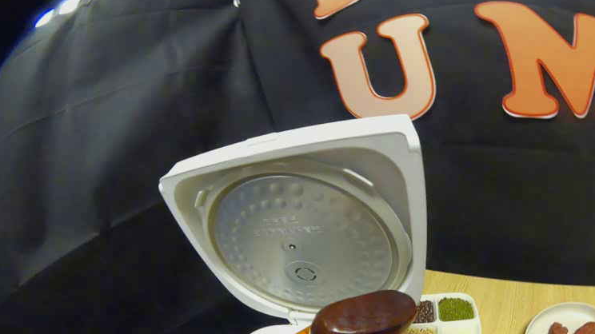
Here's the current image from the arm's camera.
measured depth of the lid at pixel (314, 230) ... 7.5 inches
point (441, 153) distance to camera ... 20.1 inches
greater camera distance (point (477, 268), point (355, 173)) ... point (477, 268)
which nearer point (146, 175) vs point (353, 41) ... point (353, 41)
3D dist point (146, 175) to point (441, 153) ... 30.9 inches
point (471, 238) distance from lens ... 19.7 inches
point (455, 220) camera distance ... 20.5 inches
